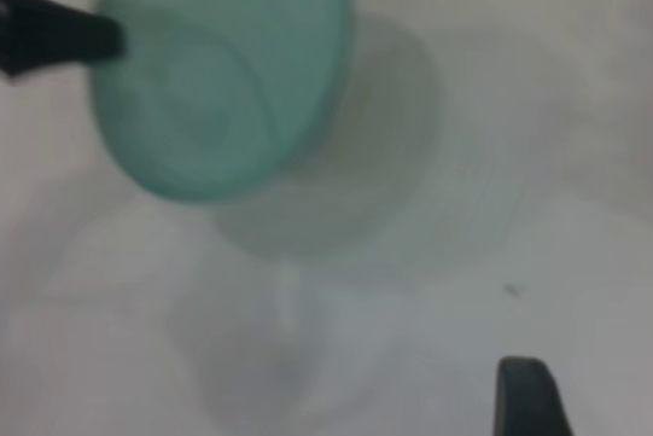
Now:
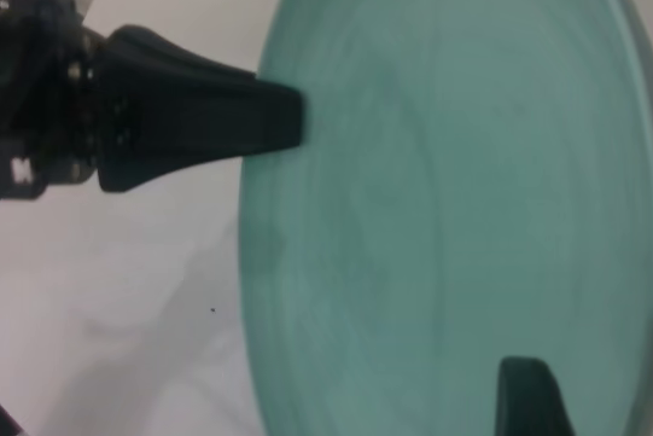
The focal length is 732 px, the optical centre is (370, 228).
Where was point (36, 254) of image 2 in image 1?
out of view
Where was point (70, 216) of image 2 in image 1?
out of view
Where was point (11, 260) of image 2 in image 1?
out of view
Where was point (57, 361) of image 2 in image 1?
out of view
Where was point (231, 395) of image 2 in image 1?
[135, 391]
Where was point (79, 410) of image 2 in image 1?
out of view
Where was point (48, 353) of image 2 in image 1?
out of view
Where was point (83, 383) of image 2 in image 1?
out of view
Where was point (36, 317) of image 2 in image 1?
out of view
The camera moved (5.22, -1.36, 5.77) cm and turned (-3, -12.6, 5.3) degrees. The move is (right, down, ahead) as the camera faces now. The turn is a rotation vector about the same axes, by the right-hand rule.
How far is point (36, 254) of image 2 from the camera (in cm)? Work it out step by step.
In image 1: out of view, so can't triangulate
Estimated depth ≈ 69.1 cm
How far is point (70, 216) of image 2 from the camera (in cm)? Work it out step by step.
In image 1: out of view, so can't triangulate
Estimated depth ≈ 67.5 cm
